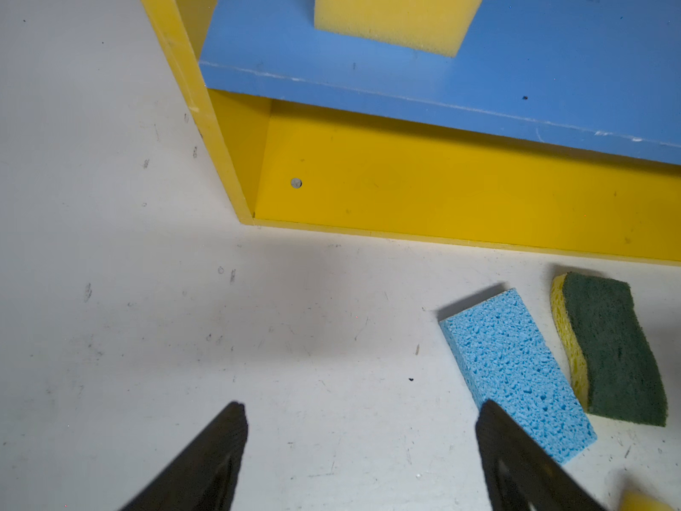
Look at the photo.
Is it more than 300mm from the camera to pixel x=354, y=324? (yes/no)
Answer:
no
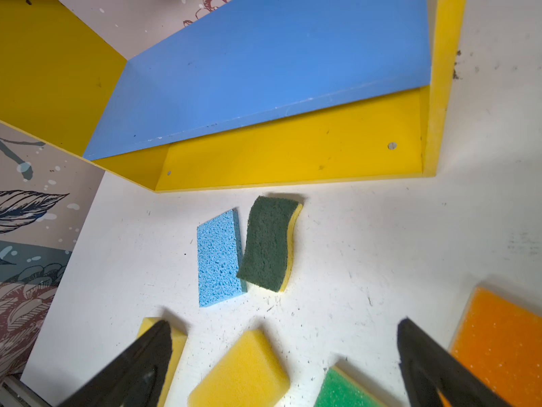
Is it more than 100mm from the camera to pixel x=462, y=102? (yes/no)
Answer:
yes
